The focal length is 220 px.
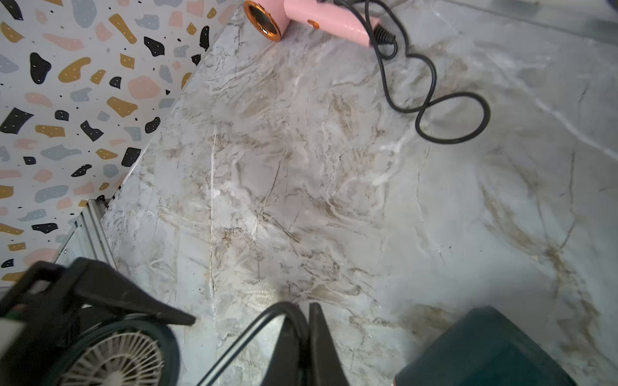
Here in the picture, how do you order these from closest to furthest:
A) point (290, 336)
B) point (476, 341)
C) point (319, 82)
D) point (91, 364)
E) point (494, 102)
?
point (290, 336), point (91, 364), point (476, 341), point (494, 102), point (319, 82)

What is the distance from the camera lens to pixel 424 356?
7.87 inches

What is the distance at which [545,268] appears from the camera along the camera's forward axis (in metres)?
0.206

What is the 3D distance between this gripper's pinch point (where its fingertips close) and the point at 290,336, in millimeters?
23

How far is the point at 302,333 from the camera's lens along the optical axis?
78 mm

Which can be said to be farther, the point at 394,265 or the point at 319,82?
the point at 319,82

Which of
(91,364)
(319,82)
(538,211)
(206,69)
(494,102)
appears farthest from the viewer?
(206,69)

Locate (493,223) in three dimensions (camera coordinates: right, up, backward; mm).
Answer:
(199, -31, -228)

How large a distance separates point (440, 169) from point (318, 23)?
0.900 ft

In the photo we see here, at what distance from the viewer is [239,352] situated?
31.5 cm

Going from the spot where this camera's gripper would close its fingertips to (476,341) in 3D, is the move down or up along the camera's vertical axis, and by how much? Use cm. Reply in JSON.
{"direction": "down", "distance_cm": 6.3}

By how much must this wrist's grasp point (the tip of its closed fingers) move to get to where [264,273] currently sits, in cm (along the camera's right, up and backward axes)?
(-6.0, -6.3, -22.8)

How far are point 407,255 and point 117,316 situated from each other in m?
0.270

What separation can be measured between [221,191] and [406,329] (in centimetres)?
33.2

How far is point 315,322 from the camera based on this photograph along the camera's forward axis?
0.081 m

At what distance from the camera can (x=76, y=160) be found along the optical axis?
1.660 ft

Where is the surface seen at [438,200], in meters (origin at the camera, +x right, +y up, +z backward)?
(0.156, -0.009, -0.253)

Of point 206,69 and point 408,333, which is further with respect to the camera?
point 206,69

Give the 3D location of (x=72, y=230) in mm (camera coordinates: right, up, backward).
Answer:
(-609, -96, -568)

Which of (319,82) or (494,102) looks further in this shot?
(319,82)

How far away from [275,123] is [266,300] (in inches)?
10.36

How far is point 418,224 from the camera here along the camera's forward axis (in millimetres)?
256

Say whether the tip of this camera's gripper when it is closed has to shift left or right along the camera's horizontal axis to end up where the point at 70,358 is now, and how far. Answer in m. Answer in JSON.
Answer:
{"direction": "left", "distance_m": 0.132}

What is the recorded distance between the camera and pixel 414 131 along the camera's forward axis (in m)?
0.279

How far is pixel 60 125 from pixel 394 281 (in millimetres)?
694

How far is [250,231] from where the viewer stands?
347mm

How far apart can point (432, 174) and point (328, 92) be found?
0.191 m
